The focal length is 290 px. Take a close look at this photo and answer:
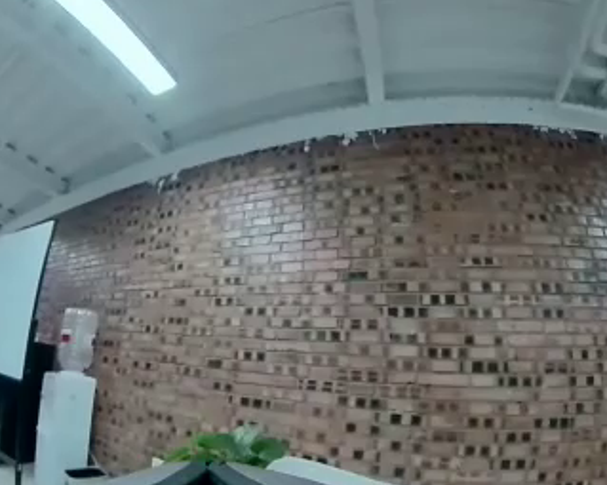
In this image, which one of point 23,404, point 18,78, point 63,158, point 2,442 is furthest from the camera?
point 63,158

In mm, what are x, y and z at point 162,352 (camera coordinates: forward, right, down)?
(1639, -911, 717)

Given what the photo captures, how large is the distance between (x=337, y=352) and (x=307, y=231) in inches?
29.23

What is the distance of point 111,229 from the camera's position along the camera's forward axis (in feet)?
7.406

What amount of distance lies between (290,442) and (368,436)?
403 millimetres

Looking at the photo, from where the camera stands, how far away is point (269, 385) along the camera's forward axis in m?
1.442

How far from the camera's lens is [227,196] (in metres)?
2.079

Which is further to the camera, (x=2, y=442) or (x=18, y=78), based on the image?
(x=18, y=78)

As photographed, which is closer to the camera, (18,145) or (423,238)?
(423,238)

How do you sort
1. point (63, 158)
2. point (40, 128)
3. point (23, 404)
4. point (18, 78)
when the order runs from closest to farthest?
point (23, 404), point (18, 78), point (40, 128), point (63, 158)

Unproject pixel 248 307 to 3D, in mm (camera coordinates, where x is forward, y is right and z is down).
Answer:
(1669, -318, 380)

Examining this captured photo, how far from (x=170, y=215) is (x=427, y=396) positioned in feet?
6.865

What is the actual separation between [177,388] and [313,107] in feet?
7.991

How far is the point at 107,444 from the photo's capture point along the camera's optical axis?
4.549 feet

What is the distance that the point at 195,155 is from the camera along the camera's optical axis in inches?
92.75

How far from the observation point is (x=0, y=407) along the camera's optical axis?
3.876ft

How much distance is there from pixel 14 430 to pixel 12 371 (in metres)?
1.114

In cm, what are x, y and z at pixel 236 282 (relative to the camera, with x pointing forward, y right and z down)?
(175.7, -40.7, 24.2)

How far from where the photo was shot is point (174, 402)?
1475 mm

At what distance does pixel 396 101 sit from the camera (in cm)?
217.5

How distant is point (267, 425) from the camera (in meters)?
1.343

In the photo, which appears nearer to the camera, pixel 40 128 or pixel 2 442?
pixel 2 442

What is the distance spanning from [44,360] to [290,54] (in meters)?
3.046
